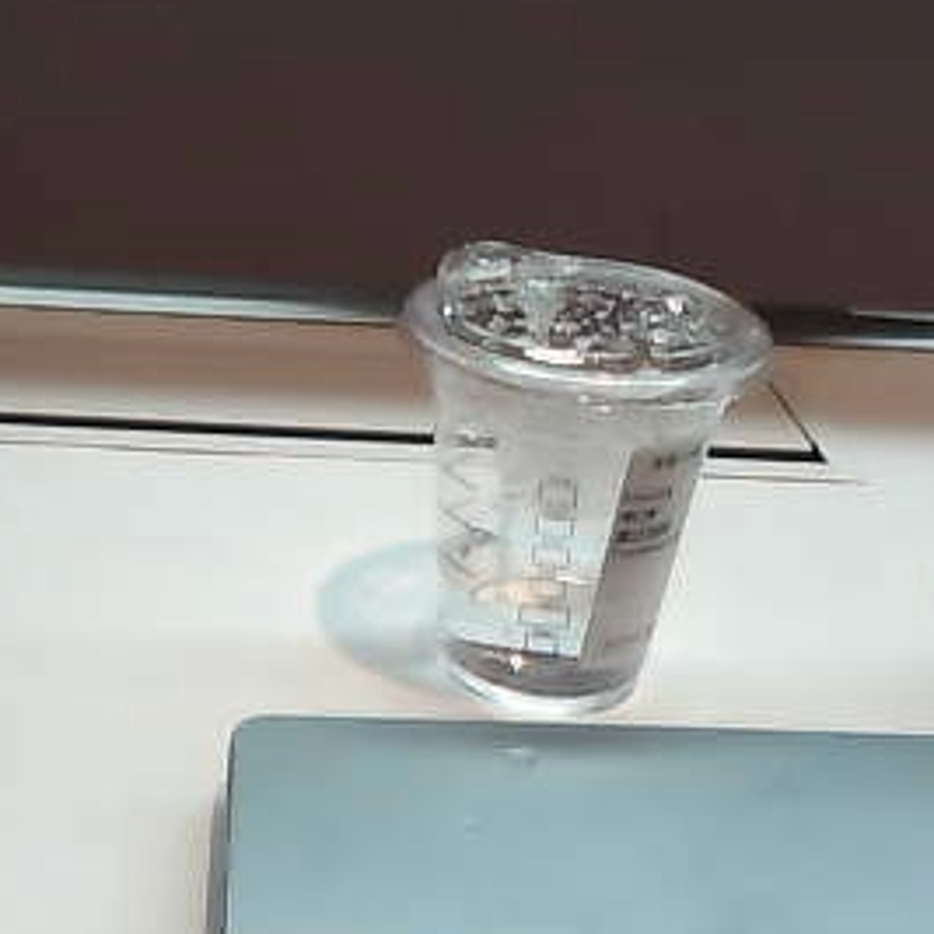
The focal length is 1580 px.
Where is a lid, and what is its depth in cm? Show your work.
Location: (519, 313)
Endpoints: (411, 296), (762, 356)
Apparent size = √((762 − 411)² + (356 − 296)²) = 356 px
Physical size ≈ 9.2 cm
Depth = focal length × physical size ÷ apparent size = 1580 × 9.2 ÷ 356 = 40.8 cm
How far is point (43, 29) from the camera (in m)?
0.659
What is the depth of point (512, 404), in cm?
39.2
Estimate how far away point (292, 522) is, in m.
0.543
